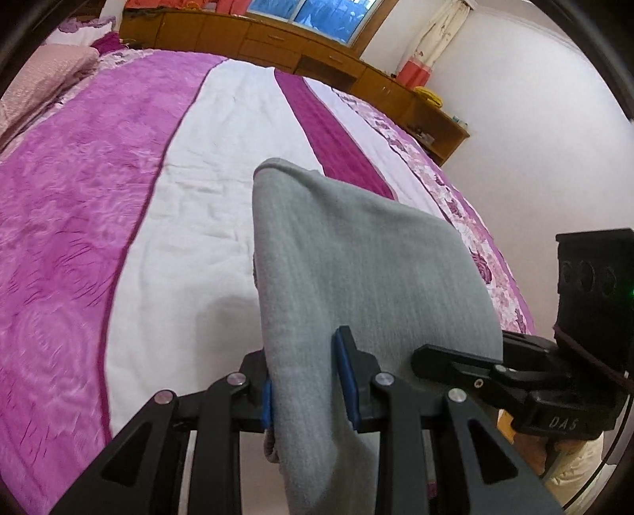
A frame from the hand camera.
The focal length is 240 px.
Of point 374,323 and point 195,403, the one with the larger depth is point 374,323.
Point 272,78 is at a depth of 81.4 cm.
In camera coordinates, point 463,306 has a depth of 13.1 cm.
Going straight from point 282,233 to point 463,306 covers 12.0 cm.
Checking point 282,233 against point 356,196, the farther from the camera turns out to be point 356,196.
